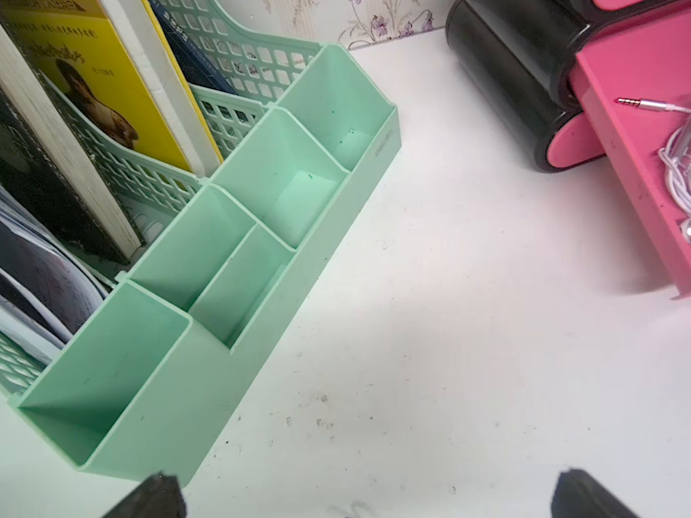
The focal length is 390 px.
(1) Calculate the distance from pixel <240, 68> to pixel <624, 264>. [centimeters]
Solution: 39.5 cm
(2) For this image, determine the depth of pixel <359, 397>. [centimeters]
Solution: 27.0 cm
(3) Work out how far pixel <359, 397> is from pixel <236, 122>. [centimeters]
Solution: 24.5 cm
